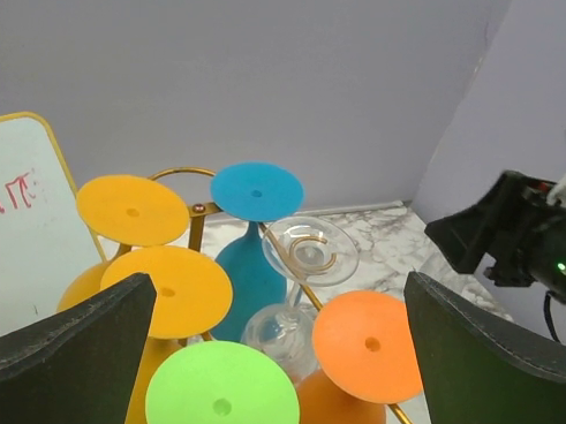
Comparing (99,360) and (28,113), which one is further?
(28,113)

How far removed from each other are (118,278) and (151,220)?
5.9cm

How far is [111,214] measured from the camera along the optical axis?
30.4cm

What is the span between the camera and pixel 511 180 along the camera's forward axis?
14.40 inches

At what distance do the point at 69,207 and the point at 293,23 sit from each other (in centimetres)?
41.0

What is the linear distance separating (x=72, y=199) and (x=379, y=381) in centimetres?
47.9

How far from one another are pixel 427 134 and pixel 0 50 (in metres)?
0.773

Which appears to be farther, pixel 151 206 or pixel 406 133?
pixel 406 133

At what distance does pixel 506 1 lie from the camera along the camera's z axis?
32.57 inches

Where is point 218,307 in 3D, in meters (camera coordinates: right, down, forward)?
(-0.038, 0.056, 0.265)

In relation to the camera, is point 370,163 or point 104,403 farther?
point 370,163

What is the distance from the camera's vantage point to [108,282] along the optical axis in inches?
10.24

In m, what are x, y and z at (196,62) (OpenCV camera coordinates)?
(-0.124, -0.214, 0.658)

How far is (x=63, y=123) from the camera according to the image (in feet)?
2.093

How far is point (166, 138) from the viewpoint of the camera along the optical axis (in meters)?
0.718

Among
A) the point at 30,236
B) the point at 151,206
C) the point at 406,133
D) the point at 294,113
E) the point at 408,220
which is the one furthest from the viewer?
the point at 408,220

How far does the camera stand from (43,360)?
0.085 metres

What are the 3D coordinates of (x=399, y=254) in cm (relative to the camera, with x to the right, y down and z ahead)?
(23.8, 8.6, 91.4)

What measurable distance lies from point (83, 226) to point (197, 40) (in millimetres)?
296

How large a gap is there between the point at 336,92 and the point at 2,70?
0.495 m

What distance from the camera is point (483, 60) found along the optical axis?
35.00 inches

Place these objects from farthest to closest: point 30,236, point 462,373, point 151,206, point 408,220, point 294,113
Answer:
point 408,220
point 294,113
point 30,236
point 151,206
point 462,373

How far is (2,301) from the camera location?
51.8cm
